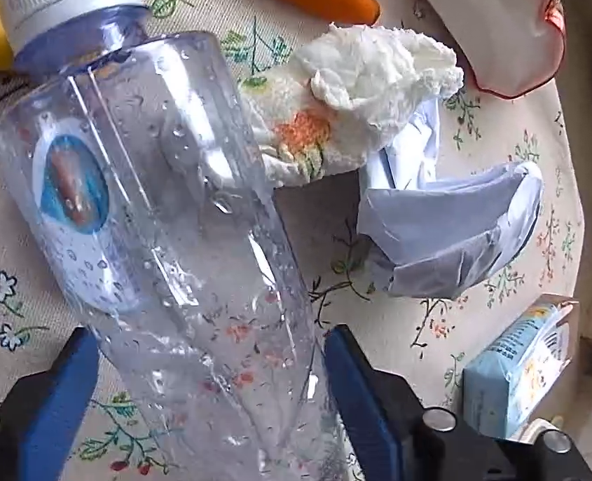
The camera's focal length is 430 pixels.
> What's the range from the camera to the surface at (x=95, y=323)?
around 8 centimetres
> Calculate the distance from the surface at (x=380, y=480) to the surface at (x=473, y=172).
around 18 centimetres
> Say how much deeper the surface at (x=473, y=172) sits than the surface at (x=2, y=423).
around 15 centimetres
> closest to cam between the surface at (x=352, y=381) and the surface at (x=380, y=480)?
the surface at (x=380, y=480)
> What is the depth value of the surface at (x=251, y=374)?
around 9 centimetres
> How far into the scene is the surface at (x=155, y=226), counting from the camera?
around 8 centimetres
